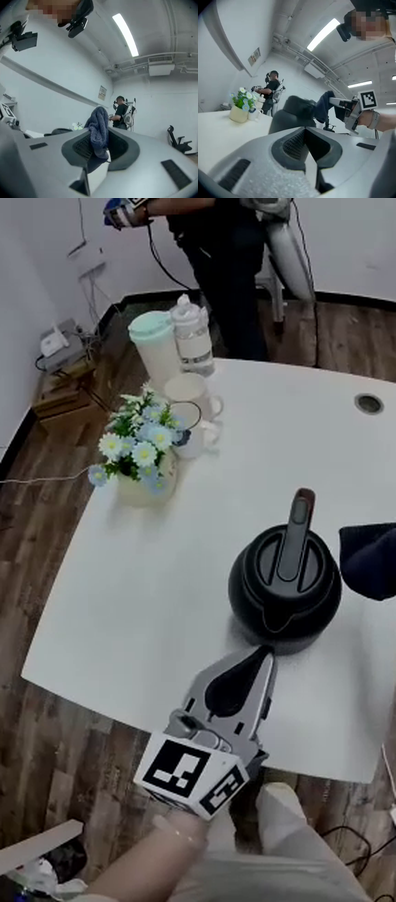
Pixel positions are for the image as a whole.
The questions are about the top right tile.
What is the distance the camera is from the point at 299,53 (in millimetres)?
2231

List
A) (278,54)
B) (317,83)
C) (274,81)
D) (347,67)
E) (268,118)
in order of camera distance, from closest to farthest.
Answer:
(268,118) → (274,81) → (347,67) → (278,54) → (317,83)

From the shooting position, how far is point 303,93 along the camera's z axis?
2.895 metres

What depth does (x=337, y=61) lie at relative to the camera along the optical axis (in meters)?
1.976

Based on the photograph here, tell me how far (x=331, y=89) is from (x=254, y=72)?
4.494 m

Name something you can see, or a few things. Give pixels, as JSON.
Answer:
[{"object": "cloth", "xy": [323, 106]}, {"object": "kettle", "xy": [292, 114]}]

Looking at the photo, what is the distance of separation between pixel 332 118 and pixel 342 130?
5.410 feet

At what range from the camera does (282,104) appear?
8.226 ft

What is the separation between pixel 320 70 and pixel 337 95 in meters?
2.530

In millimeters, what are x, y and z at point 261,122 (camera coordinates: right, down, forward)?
(-298, 187, 435)

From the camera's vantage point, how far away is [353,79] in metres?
2.385

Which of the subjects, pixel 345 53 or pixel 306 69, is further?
pixel 306 69

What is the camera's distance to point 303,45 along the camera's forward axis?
1.868 metres

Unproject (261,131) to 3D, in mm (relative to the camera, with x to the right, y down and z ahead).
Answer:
(-219, 198, 307)

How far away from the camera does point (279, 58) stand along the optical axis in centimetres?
255.5

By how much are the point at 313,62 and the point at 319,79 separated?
133.8 centimetres

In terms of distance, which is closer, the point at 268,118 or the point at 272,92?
the point at 268,118

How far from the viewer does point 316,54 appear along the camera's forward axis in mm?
2177
